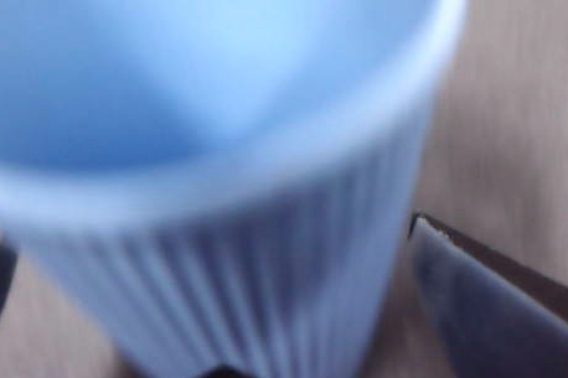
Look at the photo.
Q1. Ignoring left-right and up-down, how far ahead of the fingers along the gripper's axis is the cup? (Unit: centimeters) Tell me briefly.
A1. About 0.7 cm.

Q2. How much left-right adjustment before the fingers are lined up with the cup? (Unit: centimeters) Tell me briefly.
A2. 0.9 cm left or so.

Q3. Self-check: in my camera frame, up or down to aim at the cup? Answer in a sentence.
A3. It's up.

